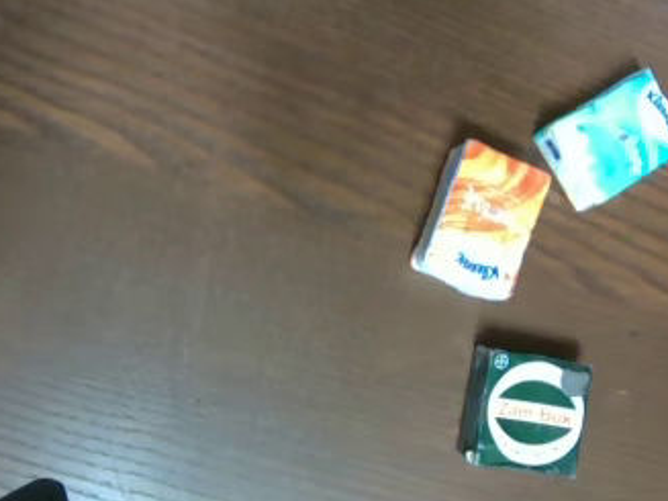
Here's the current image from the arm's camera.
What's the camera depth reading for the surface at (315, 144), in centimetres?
36.5 centimeters.
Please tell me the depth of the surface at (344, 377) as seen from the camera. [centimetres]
35.8 centimeters.
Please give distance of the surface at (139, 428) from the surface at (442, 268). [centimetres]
17.4 centimeters.
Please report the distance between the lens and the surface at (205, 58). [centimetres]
36.0 centimeters.
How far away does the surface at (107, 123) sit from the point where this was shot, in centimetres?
35.0 centimeters.
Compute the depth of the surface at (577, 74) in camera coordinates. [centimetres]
39.1 centimeters.
